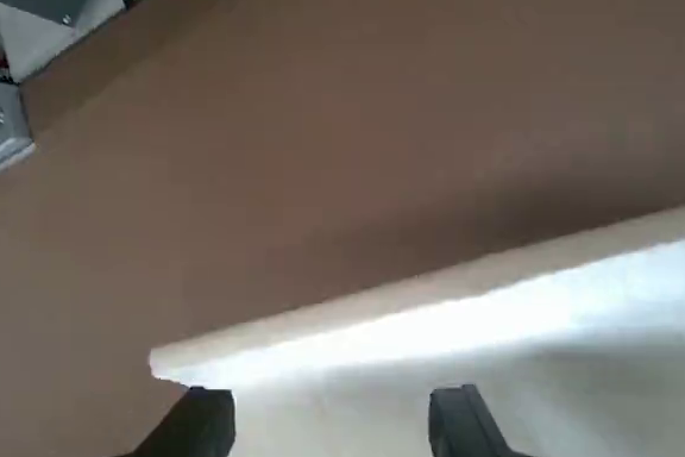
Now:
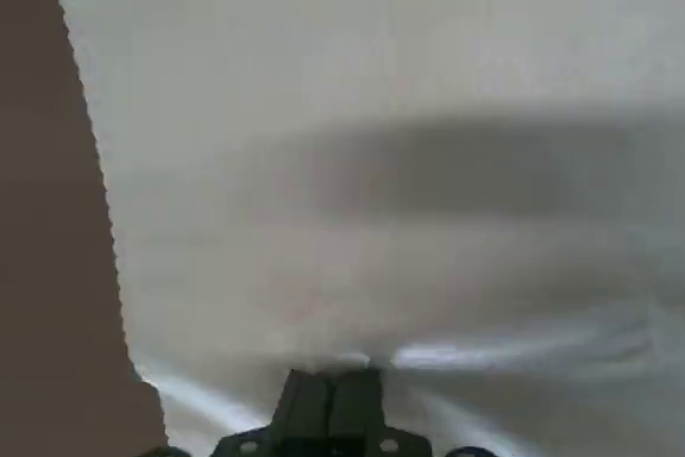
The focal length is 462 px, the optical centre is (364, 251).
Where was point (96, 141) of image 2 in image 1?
out of view
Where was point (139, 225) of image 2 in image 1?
out of view
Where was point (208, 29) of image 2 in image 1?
[307, 446]
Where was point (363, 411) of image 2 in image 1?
on the gripper
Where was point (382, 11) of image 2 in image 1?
[420, 449]
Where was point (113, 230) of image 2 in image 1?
out of view
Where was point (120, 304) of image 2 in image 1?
out of view
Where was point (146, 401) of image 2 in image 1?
out of view
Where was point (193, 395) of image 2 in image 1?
out of view
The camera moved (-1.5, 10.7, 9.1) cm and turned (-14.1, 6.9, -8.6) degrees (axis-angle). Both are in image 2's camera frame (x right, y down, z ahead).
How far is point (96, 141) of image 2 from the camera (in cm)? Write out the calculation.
In image 1: out of view, so can't triangulate
Depth by eye ≈ 18.1 cm
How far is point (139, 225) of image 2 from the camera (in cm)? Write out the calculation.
In image 1: out of view, so can't triangulate
Depth by eye ≈ 18.5 cm
